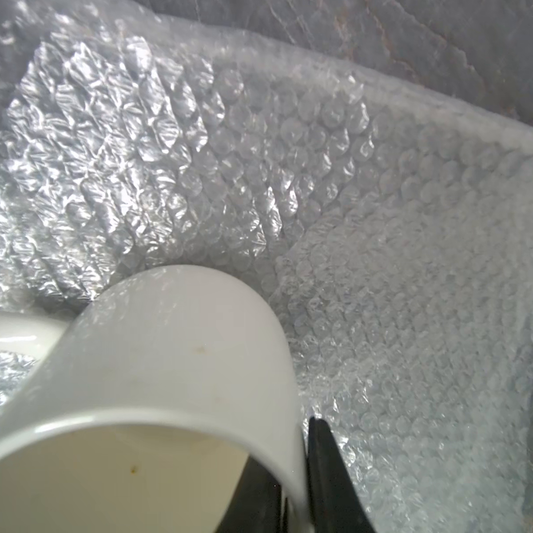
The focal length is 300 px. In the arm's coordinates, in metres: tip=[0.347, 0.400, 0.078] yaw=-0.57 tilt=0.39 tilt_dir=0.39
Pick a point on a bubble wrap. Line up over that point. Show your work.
Bubble wrap: at (101, 141)
Where the gripper would land: (267, 351)
Offset right in the image ≈ -0.069 m
Offset up in the image ≈ 0.093 m
Image right, in the arm's axes = (cos(yaw), sin(yaw)) = (cos(-0.57), sin(-0.57)) = (0.842, -0.540)
Image up, in the arm's axes = (-sin(yaw), cos(yaw)) = (0.540, 0.842)
Move = offset right × image right + offset up × image up = -0.069 × (0.842, -0.540) + 0.093 × (0.540, 0.842) = (-0.008, 0.116) m
Target = tip + move = (0.347, 0.400) + (-0.008, 0.116) = (0.339, 0.516) m
Distance to move = √((-0.008)² + 0.116²) = 0.116 m
Lined up before moving (within 0.02 m)? 0.116 ≥ 0.02, so no
